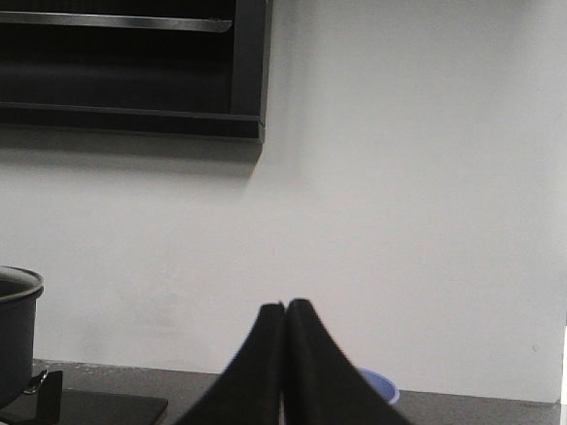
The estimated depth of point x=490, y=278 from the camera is 60.3cm.
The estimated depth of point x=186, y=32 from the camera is 58.3cm.
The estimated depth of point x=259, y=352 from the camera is 8.7cm.
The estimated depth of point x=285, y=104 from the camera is 61.4cm.
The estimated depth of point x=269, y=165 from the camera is 62.4cm.
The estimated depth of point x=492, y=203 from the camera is 59.6cm.
